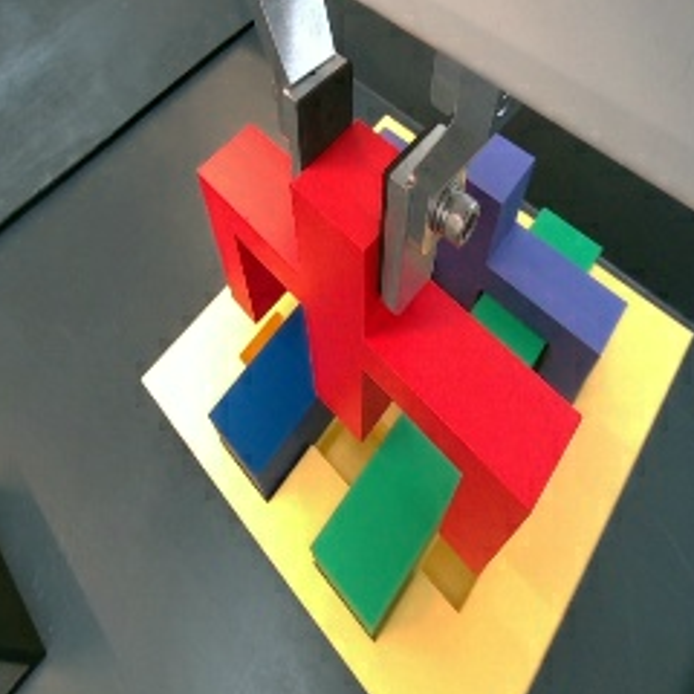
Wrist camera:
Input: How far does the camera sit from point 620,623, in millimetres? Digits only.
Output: 257
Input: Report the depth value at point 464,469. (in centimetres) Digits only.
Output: 15.0
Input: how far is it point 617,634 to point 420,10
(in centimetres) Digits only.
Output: 27.8
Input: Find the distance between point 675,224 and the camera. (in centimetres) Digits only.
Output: 30.0
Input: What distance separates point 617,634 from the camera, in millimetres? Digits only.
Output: 255
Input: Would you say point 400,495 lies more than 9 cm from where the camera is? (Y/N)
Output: Y.
